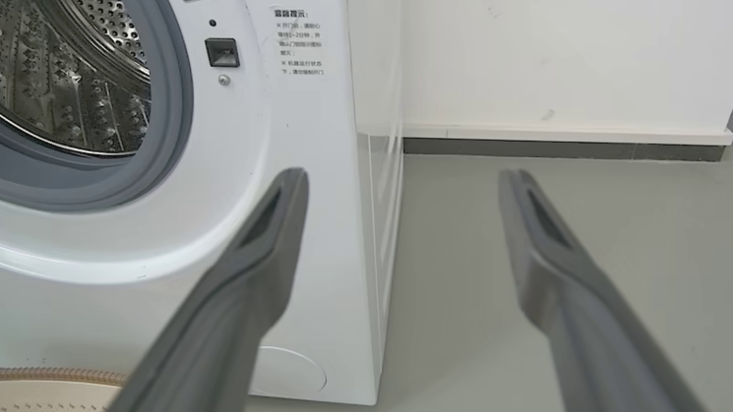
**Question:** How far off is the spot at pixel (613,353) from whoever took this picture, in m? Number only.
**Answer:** 0.075

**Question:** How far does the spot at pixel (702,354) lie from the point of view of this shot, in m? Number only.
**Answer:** 0.670

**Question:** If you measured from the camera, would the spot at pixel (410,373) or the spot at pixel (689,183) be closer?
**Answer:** spot at pixel (410,373)

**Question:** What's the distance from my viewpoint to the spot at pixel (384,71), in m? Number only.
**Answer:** 0.538

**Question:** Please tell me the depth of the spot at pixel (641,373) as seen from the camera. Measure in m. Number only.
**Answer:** 0.071

